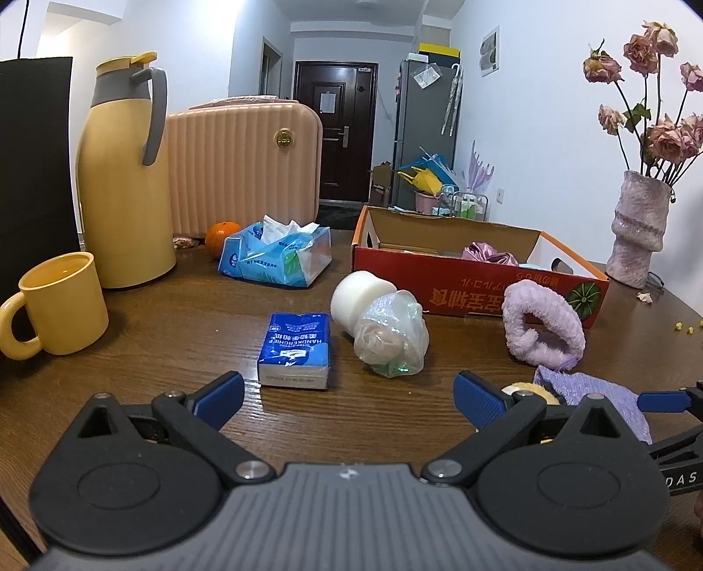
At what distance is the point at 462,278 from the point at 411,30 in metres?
4.650

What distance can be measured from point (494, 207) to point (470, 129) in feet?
2.986

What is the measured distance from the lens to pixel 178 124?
43.3 cm

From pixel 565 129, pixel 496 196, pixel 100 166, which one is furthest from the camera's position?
pixel 496 196

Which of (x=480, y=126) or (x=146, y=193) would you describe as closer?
(x=146, y=193)

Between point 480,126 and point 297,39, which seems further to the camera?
point 297,39

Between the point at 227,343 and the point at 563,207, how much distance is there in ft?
4.407

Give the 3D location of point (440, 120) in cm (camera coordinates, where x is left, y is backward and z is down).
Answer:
(-83.0, -264.1, -159.2)

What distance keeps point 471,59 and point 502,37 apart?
73.0 cm

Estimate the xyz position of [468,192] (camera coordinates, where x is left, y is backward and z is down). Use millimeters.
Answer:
(-848, -2170, -722)

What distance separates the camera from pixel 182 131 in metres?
0.438

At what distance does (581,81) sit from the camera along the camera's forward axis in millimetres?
835

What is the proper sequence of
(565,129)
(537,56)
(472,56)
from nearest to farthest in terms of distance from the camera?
(565,129), (537,56), (472,56)

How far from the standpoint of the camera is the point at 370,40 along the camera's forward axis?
3.564 meters

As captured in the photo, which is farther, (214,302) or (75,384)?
(214,302)

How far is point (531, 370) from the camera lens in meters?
0.273

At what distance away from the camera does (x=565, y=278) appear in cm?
32.0

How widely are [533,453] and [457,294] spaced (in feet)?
0.977

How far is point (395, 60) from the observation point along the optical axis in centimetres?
369.5

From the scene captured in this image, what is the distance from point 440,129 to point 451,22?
1506mm

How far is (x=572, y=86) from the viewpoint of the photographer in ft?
2.971

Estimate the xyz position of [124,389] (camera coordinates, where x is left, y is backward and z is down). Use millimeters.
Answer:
(184, -214, 78)

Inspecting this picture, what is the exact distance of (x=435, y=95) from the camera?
2.535 metres
